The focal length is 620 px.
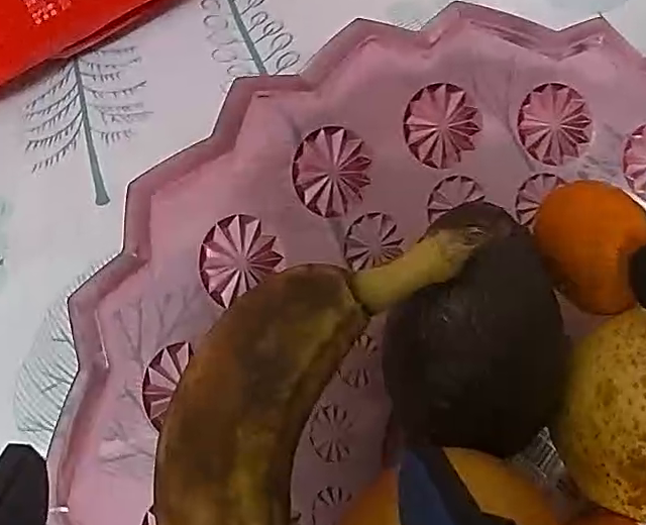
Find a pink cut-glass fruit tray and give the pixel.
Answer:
(432, 69)

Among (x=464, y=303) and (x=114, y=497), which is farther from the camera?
(x=464, y=303)

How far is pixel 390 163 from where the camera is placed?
0.680 feet

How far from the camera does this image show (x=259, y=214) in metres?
0.189

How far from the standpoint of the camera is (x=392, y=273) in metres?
0.172

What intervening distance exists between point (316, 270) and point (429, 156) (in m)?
0.067

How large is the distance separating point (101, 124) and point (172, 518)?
190 mm

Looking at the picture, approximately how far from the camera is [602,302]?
0.181m

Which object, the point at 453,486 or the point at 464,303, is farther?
the point at 464,303

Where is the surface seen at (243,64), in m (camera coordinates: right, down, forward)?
(-0.034, -0.092, 0.275)

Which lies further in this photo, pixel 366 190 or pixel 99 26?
pixel 99 26

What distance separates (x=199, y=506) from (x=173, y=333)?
5.3 cm

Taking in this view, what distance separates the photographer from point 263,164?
0.614ft

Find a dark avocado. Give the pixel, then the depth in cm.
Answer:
(472, 351), 16.5 cm

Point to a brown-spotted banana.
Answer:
(250,523)

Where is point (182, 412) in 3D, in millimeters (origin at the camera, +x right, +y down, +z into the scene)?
(-34, 37, 145)

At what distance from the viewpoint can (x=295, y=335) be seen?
6.15 inches

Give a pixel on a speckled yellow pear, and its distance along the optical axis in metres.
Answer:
(639, 422), 0.149 metres

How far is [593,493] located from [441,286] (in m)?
0.077

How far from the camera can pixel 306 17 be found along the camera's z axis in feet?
0.944

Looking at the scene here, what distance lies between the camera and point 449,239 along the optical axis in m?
0.172
